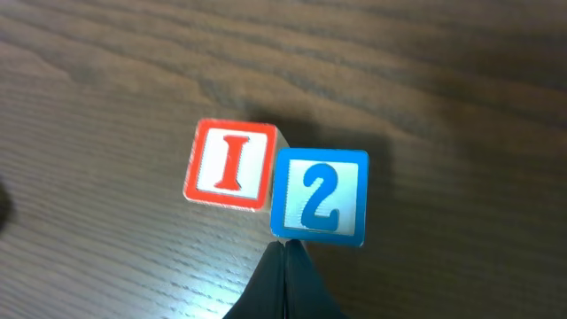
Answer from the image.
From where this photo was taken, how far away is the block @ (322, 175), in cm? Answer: It's about 9.2 cm away.
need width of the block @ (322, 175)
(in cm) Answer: Looks like 2.9 cm.
